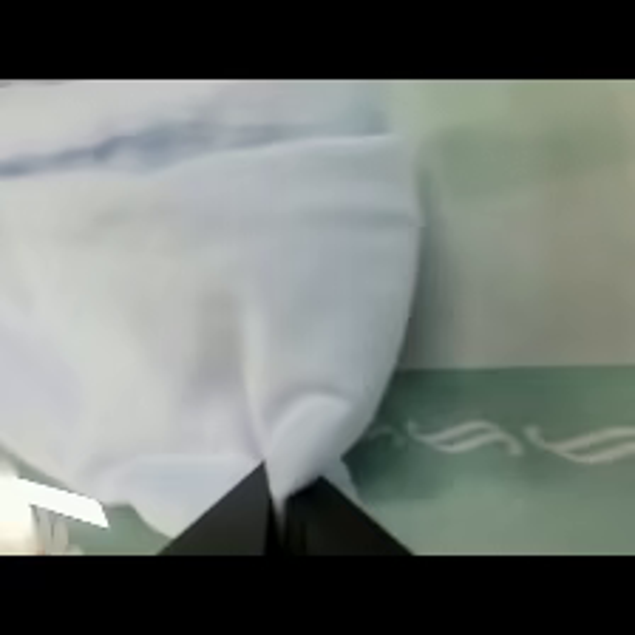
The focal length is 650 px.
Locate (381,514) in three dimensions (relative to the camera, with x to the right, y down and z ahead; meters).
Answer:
(0.030, 0.046, 0.183)

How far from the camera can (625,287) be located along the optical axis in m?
0.13

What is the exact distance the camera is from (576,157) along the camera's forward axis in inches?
5.27

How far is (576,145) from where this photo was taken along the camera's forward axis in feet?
0.44

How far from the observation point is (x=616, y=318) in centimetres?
13.7

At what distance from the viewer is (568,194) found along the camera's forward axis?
0.14 meters

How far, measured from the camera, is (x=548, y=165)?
13.8 cm

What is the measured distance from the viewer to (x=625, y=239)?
0.13 m

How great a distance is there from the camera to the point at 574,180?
13.5 cm

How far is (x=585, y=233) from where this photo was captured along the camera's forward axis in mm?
137
